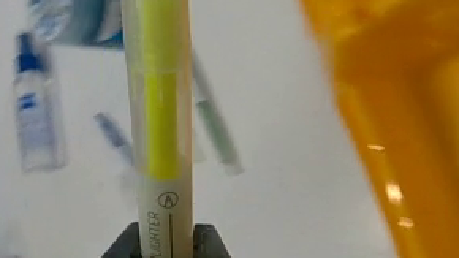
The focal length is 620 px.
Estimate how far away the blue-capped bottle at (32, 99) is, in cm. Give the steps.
Physical span ~ 12.6 cm
Edge pixels: (24, 33), (42, 170)
Span in pixels = sqrt((42 - 24)**2 + (170 - 33)**2) = 138 px
Distance = focal length * physical span / span in pixels = 620 * 12.6 / 138 = 56.6 cm
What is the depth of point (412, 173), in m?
0.266
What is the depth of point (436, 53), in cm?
26.9
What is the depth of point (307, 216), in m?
0.348
